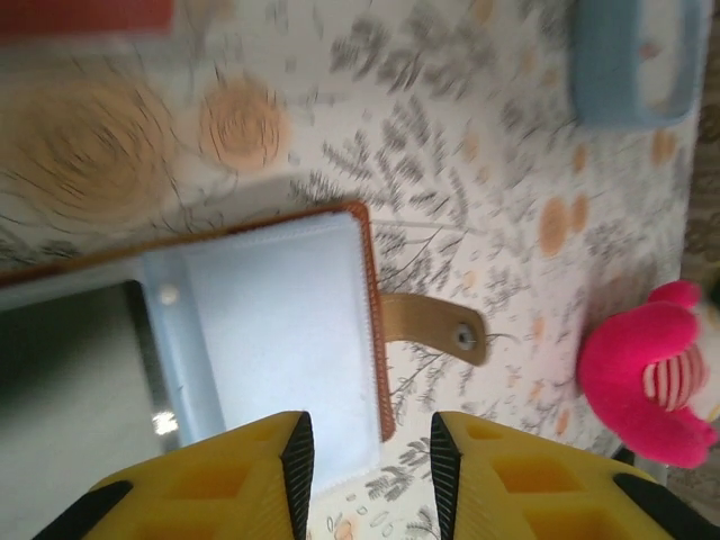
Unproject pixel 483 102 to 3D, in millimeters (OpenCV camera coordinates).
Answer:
(59, -83, 216)

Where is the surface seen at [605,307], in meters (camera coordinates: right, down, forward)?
(0.207, 0.032, 0.373)

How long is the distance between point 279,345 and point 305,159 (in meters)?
0.06

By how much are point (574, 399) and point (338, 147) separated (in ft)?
1.00

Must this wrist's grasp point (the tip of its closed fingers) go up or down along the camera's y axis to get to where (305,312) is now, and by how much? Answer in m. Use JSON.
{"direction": "up", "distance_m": 0.020}

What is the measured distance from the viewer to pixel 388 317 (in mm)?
185

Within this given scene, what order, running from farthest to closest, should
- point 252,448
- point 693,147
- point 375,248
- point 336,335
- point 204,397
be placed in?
point 693,147 > point 375,248 > point 336,335 > point 204,397 > point 252,448

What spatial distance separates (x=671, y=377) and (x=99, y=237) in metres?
0.37

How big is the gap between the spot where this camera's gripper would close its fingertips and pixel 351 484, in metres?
0.11

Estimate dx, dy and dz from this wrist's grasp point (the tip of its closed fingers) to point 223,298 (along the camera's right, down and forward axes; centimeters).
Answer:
(-4.3, -2.6, 3.4)

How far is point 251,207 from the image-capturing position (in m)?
0.14

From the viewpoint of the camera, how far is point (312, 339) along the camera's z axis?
15.2 cm

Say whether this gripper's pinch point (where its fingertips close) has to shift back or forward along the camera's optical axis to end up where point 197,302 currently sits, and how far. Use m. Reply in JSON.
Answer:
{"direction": "forward", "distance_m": 0.029}

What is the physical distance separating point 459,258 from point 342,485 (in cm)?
11.8

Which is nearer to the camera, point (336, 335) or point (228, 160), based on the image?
point (228, 160)

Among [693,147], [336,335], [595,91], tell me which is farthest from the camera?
[693,147]

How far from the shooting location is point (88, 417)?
0.349 ft

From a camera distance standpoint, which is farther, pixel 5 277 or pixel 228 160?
pixel 228 160

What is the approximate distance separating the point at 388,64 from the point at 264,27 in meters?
0.05

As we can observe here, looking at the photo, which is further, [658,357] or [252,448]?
[658,357]

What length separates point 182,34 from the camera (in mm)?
119

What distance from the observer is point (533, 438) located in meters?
0.07

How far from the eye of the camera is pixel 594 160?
1.039 feet

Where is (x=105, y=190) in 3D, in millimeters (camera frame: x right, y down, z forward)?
(-67, -21, 112)

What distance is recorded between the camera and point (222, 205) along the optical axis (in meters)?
0.13

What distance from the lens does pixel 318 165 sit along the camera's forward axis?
6.13 inches

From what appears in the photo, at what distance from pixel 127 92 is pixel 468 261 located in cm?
16.7
